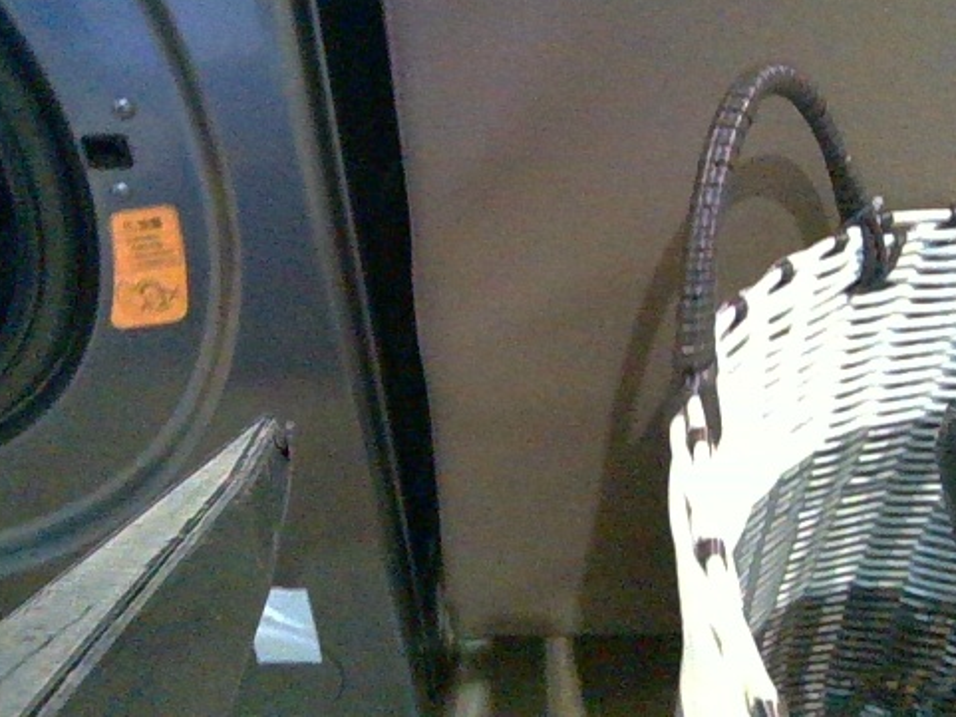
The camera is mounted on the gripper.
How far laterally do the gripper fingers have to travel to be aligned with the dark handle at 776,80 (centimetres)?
Approximately 7.7 centimetres right.
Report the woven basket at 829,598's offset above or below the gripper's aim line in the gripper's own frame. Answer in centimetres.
Go 28.7 centimetres down.
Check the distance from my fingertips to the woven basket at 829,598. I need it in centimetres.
Close to 37.1 centimetres.
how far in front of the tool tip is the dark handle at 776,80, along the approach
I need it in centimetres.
18.8 centimetres ahead.
